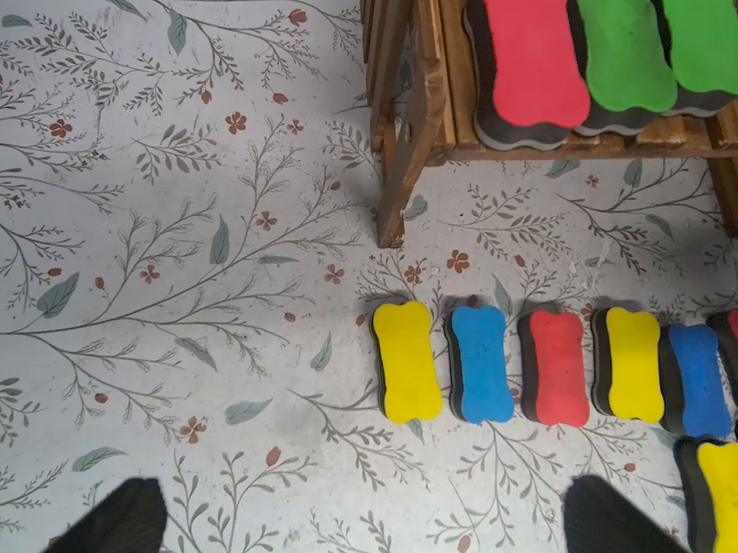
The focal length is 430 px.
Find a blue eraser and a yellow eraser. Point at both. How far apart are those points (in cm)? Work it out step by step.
Blue eraser: pixel (482, 401), depth ≈ 27.7 cm
Yellow eraser: pixel (402, 324), depth ≈ 28.3 cm
Offset in the image plane ≈ 6.9 cm
Depth offset = 28.3 - 27.7 = 0.6 cm
Distance = √(offset in the image plane² + depth offset²) = √(6.9² + 0.6²) = 6.9 cm
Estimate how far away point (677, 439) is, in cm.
30.0
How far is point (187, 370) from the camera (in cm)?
28.4
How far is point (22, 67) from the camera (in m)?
0.328
